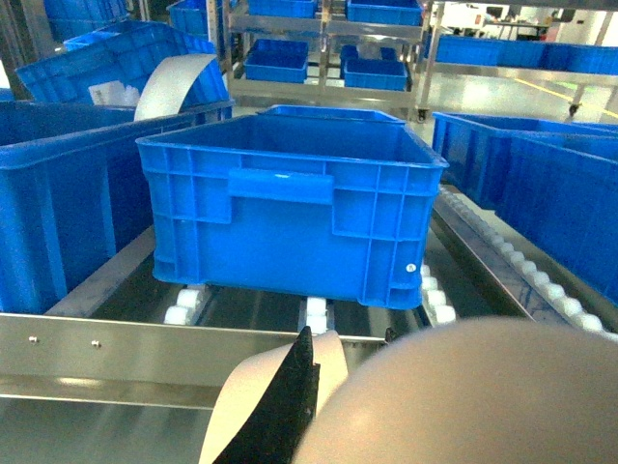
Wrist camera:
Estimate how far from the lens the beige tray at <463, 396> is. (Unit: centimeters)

Looks like 5.6 centimeters.

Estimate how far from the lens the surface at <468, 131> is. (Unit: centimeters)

Looks like 92.1 centimeters.

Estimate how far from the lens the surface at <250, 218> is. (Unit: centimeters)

Looks like 40.8 centimeters.

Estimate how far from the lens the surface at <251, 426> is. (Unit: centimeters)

Looks like 7.5 centimeters.

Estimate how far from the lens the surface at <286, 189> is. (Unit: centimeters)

Looks like 36.8 centimeters.

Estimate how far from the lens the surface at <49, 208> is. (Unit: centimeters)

Looks like 34.9 centimeters.

